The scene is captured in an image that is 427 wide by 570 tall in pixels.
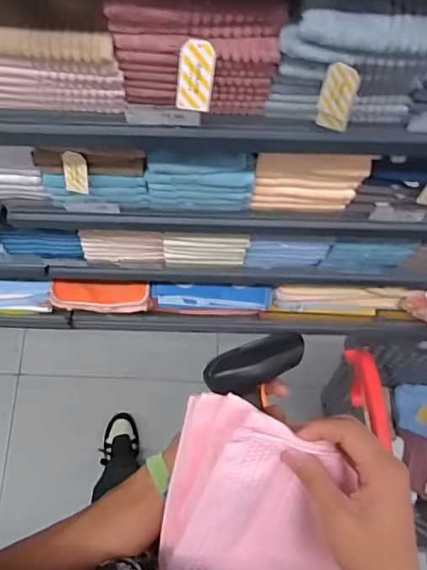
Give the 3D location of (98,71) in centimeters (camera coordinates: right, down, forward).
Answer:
(-14.1, -26.2, 64.0)

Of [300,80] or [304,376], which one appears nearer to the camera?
[300,80]

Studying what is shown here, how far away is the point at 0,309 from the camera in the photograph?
4.696ft

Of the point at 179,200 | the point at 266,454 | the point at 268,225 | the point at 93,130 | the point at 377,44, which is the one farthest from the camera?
the point at 268,225

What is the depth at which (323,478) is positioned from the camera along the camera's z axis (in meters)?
0.381

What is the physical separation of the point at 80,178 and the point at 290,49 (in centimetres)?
42.4

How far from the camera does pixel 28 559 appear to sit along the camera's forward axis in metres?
0.409

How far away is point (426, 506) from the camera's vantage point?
4.283 ft

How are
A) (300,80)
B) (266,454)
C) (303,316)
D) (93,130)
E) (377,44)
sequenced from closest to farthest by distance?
(266,454), (377,44), (300,80), (93,130), (303,316)

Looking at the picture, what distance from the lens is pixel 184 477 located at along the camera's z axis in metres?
0.438

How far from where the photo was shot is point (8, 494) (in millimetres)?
1405

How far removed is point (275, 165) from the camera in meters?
0.873

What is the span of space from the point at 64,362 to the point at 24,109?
65.32 inches

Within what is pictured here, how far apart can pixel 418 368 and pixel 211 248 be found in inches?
26.09

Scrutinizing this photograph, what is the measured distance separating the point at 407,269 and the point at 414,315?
10.27 inches

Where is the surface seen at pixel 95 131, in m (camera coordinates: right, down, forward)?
(-0.176, -0.228, 0.772)

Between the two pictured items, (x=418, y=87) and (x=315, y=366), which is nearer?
(x=418, y=87)

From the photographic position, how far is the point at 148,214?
98.6 cm

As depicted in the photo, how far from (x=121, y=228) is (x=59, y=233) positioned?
0.177 metres

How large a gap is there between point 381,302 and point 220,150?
78.9 cm

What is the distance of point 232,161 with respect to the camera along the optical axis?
33.37 inches

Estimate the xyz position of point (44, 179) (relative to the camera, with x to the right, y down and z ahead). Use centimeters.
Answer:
(-29.6, -18.4, 90.2)

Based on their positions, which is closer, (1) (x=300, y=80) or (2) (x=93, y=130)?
(1) (x=300, y=80)
